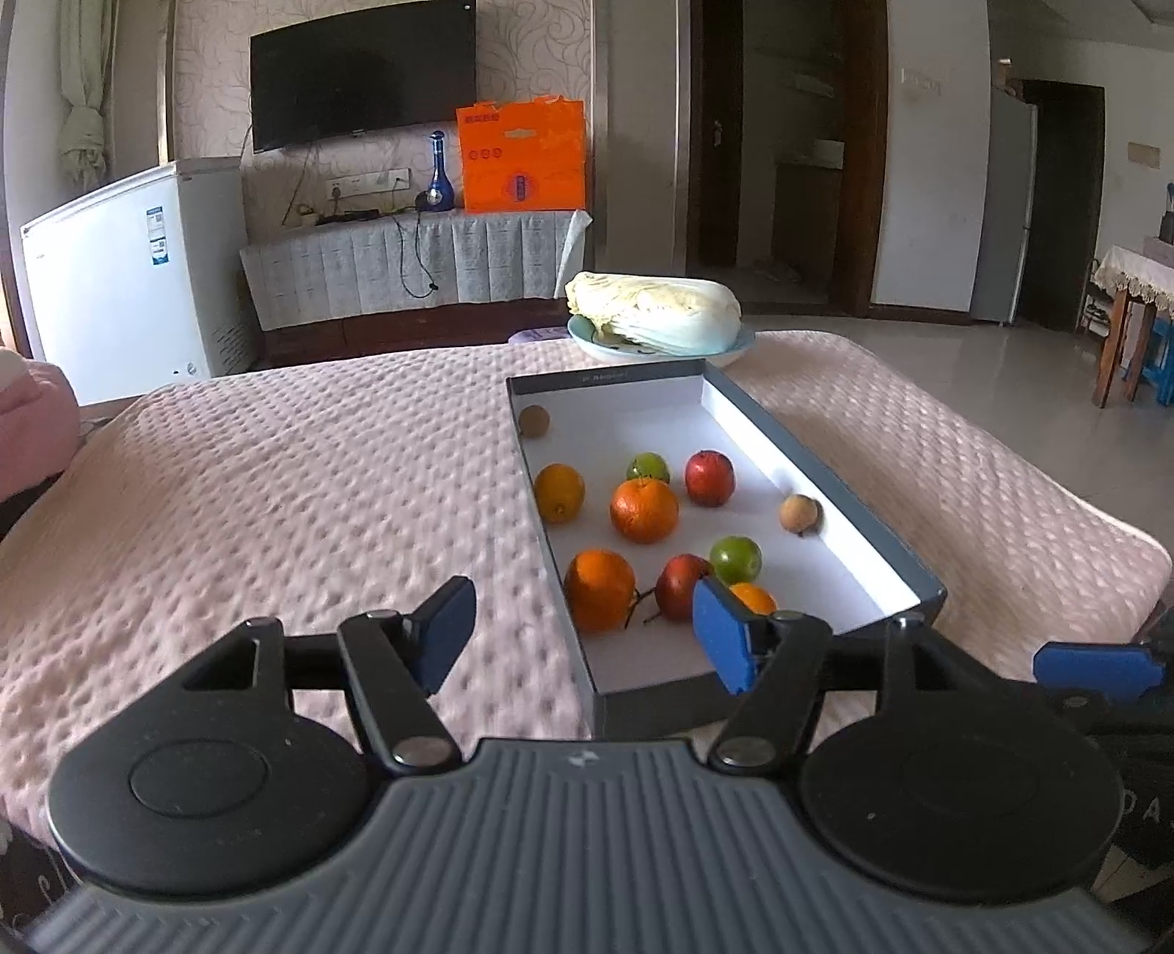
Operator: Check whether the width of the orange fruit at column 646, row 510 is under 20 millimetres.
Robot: no
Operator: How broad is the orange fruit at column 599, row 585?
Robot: 33 millimetres
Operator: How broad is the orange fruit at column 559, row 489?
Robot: 30 millimetres
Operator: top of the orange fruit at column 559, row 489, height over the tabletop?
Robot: 30 millimetres
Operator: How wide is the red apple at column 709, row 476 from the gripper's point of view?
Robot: 32 millimetres
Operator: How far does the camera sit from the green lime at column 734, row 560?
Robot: 271 millimetres
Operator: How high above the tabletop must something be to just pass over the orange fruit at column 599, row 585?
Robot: 39 millimetres
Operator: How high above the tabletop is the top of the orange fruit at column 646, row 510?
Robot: 34 millimetres
